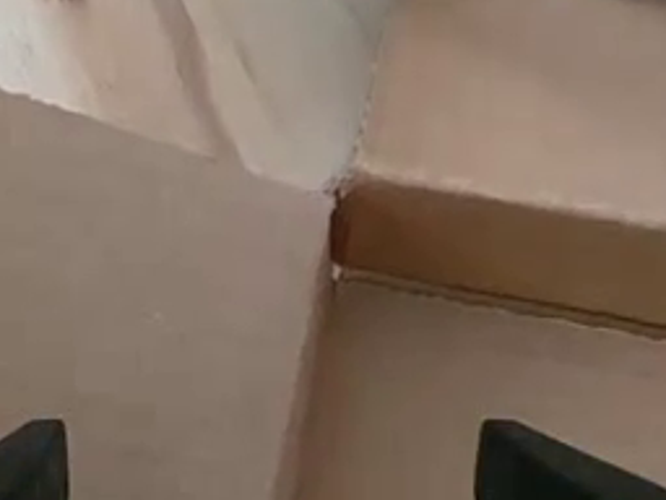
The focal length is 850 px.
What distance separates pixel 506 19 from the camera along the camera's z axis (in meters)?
0.181

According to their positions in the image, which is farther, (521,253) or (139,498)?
(521,253)

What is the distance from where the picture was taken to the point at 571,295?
0.222m

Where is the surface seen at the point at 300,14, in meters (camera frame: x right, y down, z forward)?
(-0.011, -0.072, 0.267)

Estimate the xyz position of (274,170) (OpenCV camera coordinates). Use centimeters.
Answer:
(-1.9, -2.4, 25.7)

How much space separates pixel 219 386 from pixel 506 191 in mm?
63

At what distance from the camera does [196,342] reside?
0.477ft

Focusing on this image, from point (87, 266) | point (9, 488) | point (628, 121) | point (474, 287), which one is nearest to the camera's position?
point (9, 488)

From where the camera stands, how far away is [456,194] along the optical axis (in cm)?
16.4

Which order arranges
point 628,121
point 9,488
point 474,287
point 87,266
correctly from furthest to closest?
point 474,287 > point 628,121 > point 87,266 > point 9,488

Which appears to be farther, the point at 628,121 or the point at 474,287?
the point at 474,287

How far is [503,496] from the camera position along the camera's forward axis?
0.101 metres

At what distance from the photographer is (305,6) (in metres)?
0.268

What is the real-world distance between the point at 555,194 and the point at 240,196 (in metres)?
0.057

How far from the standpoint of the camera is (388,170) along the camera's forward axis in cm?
16.4

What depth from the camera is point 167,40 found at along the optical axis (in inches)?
10.46

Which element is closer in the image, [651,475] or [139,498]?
[139,498]

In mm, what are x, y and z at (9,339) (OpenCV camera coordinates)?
(-52, 14, 129)

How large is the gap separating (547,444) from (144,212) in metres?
0.077

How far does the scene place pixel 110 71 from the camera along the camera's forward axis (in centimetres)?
26.4

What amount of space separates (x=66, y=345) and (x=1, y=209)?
0.024m

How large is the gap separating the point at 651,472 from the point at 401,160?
0.129 m

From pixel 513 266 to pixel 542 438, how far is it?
0.107 meters
